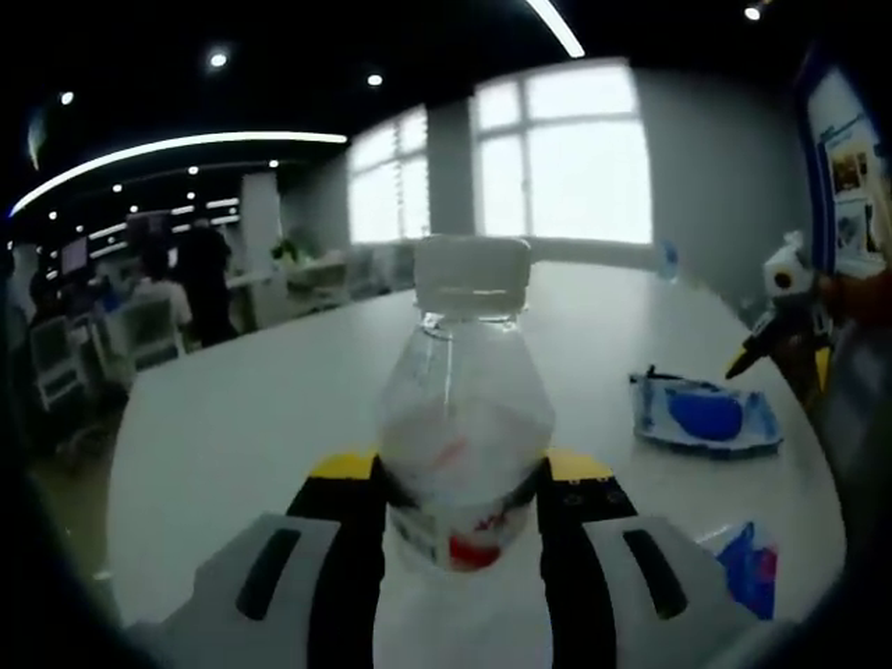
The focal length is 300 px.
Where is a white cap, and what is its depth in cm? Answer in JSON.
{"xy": [466, 275], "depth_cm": 7.2}
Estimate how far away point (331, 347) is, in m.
0.57
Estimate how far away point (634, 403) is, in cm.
32.5
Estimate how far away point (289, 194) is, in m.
5.35
